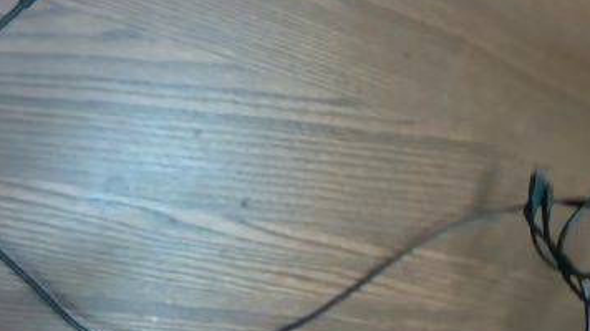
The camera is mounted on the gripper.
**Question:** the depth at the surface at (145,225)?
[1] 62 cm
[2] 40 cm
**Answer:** 2

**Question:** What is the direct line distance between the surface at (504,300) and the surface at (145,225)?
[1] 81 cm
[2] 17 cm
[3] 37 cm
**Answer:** 3

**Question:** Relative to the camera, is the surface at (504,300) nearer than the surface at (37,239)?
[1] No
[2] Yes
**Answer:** 1

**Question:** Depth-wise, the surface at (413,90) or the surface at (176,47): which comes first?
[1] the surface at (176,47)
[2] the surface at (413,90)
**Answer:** 1

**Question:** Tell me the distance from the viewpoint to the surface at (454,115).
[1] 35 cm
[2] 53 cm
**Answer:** 2

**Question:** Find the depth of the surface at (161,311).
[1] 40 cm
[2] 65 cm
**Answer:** 1

